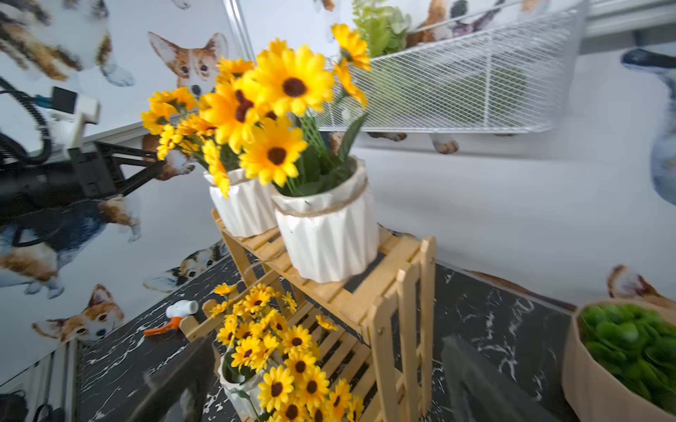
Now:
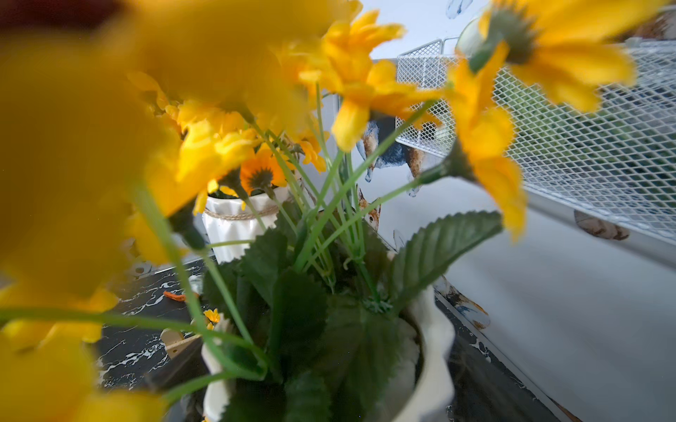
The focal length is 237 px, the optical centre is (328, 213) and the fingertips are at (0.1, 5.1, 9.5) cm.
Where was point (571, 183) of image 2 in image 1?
[418, 121]
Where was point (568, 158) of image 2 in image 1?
[412, 108]
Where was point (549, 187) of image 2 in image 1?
[411, 126]
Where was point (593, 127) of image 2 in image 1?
[414, 89]
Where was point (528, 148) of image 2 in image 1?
[393, 108]
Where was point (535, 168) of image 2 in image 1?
[400, 119]
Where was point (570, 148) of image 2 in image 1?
[410, 102]
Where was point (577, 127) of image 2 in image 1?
[408, 91]
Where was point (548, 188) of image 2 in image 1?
[411, 126]
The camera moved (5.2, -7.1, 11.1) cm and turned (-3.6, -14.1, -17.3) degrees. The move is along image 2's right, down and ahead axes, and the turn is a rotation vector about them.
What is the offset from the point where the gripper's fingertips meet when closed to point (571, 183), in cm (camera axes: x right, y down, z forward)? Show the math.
In image 1: (418, 121)
Lens distortion: small, but non-square pixels can throw off triangulation
Depth: about 19.9 cm
Right of the camera: about 20.5 cm
Down from the camera: about -2.4 cm
Offset = (right, down, depth) - fingertips = (20.5, -2.4, 19.9) - (0.1, 5.1, 9.5) = (20.4, -7.5, 10.4) cm
Between the fingers? no
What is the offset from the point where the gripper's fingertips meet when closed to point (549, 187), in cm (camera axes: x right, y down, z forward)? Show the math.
In image 1: (411, 126)
Lens distortion: small, but non-square pixels can throw off triangulation
Depth: about 21.3 cm
Right of the camera: about 20.0 cm
Down from the camera: about -2.2 cm
Offset = (right, down, depth) - fingertips = (20.0, -2.2, 21.3) - (0.1, 5.1, 9.5) = (19.9, -7.3, 11.8) cm
Between the fingers? no
